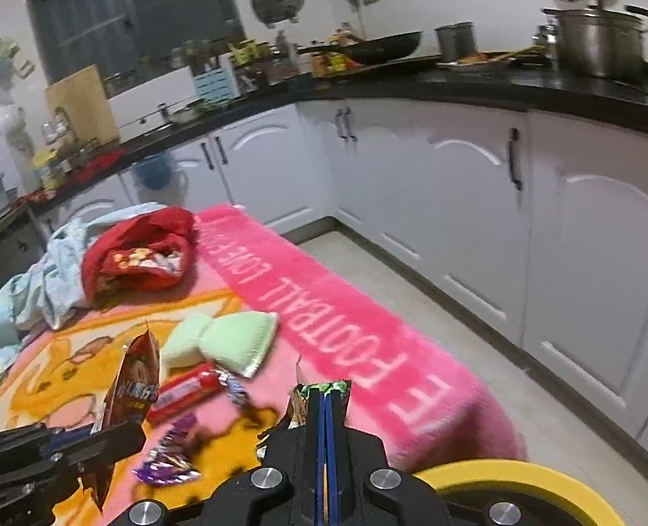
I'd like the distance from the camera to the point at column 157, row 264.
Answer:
539 mm
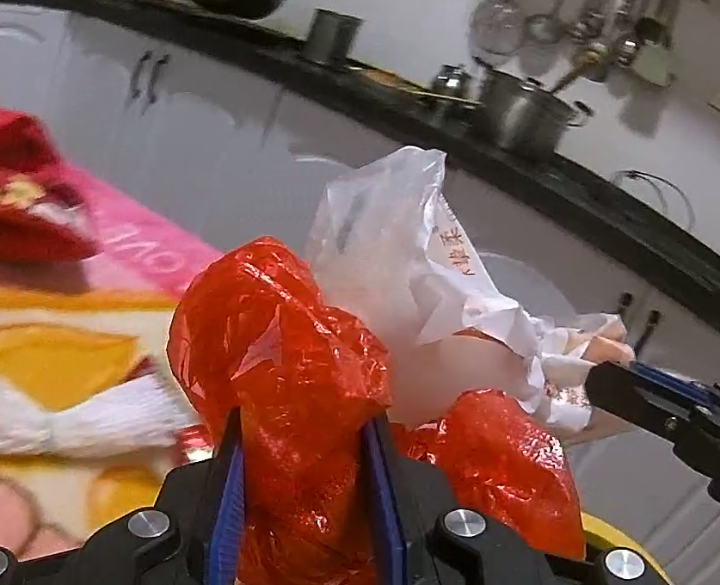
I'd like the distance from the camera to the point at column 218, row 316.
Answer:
136 mm
